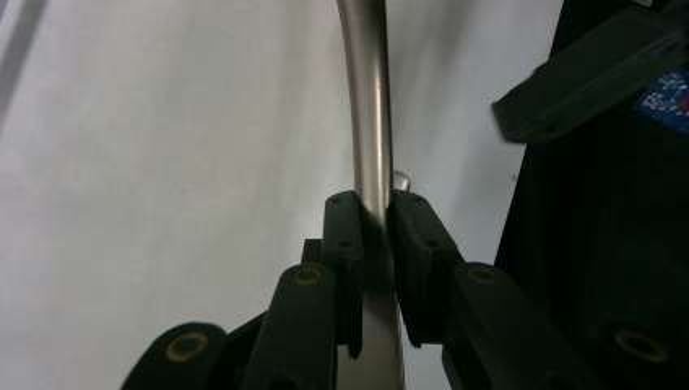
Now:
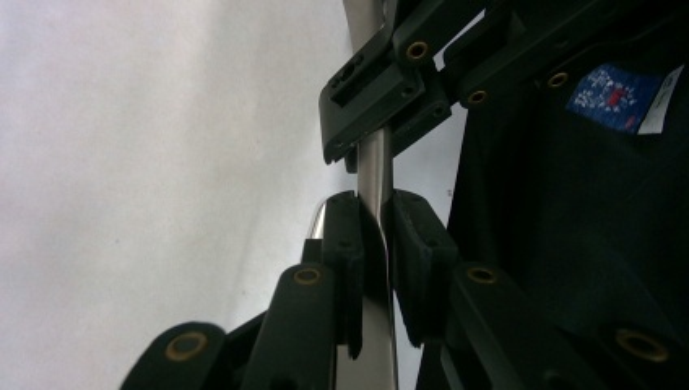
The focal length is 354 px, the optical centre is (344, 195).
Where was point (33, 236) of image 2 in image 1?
[104, 178]
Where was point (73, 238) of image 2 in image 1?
[140, 183]
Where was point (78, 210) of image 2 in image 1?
[148, 157]
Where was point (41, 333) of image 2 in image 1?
[102, 273]
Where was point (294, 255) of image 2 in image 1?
hidden
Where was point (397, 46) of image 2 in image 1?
moved
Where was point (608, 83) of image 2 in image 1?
[681, 87]
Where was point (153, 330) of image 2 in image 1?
[206, 284]
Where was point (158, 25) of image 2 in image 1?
out of view
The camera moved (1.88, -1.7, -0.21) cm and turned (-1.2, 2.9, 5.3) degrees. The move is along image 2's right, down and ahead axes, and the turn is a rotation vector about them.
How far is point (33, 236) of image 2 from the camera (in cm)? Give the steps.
Same point in image 1: (104, 178)
Lens distortion: small
Corrected for the turn = (104, 178) rotated by (1.2, -2.9, -5.3) degrees = (76, 194)
Shift in x = 76 - 33 = 43 px
Pixels from centre = 76 - 344 = -268 px
Depth = (focal length · move right - pixels from centre · move ahead) / shift = (354 · 1.88 - (-268) · (-0.21)) / 43 = (665.52 - 56.28) / 43 = 609.24 / 43 = 14.2 cm
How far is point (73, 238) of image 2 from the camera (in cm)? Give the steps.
Same point in image 1: (140, 183)
Lens distortion: small
Corrected for the turn = (140, 183) rotated by (1.2, -2.9, -5.3) degrees = (115, 195)
Shift in y = 195 - 238 = -43 px
Pixels from centre = 195 - 195 = 0 px
Depth = (focal length · move down - pixels from centre · move ahead) / shift = (354 · (-1.7) - 0 · (-0.21)) / (-43) = (-601.8 - 0) / (-43) = -601.8 / (-43) = 14.0 cm
